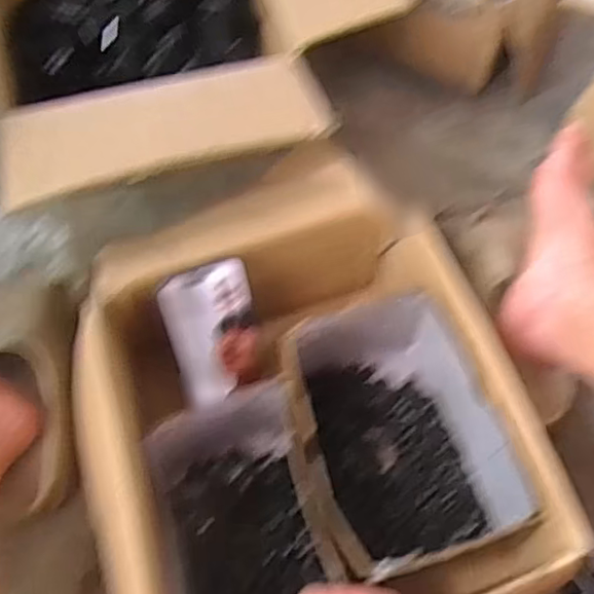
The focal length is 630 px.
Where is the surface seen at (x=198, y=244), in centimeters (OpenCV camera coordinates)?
(-8.6, -4.6, 55.3)

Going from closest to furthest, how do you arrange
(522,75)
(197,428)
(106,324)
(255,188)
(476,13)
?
(106,324)
(197,428)
(255,188)
(476,13)
(522,75)

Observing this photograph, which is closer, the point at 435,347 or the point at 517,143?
the point at 435,347

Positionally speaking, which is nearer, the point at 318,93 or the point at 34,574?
the point at 34,574

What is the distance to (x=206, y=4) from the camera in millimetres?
777

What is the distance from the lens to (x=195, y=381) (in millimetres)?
571

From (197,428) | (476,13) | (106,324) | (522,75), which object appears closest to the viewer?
(106,324)

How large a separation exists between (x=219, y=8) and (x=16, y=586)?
64.2cm

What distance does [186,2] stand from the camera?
77.8 cm

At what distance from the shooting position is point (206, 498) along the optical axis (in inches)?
21.94

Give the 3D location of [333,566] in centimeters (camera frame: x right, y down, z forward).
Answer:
(2.6, 18.9, 44.2)

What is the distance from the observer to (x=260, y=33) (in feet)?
2.65

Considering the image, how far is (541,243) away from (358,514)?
0.981 ft

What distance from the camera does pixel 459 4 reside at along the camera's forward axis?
0.74 metres

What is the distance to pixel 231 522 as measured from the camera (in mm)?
540

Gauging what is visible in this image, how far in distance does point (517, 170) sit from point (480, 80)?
0.423 feet

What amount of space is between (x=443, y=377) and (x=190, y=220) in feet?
0.96

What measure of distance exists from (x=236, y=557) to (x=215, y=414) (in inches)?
4.99

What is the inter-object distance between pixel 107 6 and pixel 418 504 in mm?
669

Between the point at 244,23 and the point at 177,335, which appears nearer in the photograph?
the point at 177,335

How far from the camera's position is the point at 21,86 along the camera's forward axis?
690mm

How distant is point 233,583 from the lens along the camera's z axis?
1.663ft

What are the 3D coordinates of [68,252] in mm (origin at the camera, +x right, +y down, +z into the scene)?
(-227, -44, 625)
